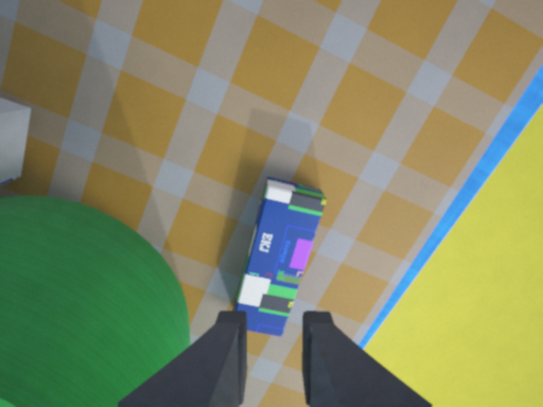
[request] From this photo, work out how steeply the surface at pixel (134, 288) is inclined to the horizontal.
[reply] about 85°
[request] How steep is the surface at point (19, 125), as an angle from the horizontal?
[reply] about 90°
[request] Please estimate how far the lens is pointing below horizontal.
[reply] about 70°
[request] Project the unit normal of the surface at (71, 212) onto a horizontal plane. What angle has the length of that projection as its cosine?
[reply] about 10°
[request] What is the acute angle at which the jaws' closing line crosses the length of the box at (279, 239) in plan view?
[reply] about 75°
